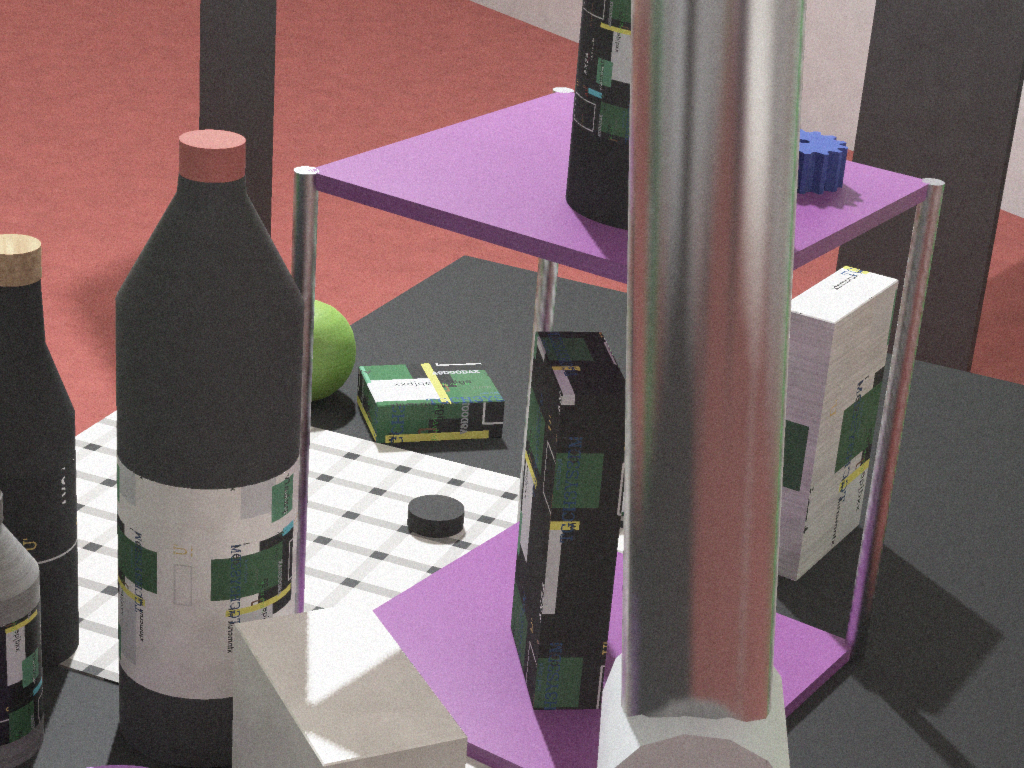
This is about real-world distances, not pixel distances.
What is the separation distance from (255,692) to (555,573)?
176mm

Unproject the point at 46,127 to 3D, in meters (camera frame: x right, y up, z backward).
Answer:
(-1.051, 0.579, -4.346)

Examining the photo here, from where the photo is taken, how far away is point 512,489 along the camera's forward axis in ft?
4.156

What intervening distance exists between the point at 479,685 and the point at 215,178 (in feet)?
1.061

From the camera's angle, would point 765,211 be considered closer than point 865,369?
Yes

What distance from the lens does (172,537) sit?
2.979 feet

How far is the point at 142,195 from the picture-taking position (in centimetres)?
396.0

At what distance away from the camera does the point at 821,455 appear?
1.157 meters

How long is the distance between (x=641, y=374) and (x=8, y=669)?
0.437m

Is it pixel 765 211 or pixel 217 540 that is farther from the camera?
pixel 217 540

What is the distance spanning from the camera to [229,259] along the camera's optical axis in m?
0.871

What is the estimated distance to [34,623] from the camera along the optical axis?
93.5 centimetres

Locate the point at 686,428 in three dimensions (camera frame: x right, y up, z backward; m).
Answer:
(0.056, -0.014, -0.620)

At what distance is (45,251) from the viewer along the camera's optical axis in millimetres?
3619

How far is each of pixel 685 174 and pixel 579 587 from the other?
16.98 inches

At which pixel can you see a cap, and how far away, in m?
(435,516), 1.197 m

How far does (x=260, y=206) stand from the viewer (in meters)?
2.553

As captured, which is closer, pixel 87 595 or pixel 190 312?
pixel 190 312
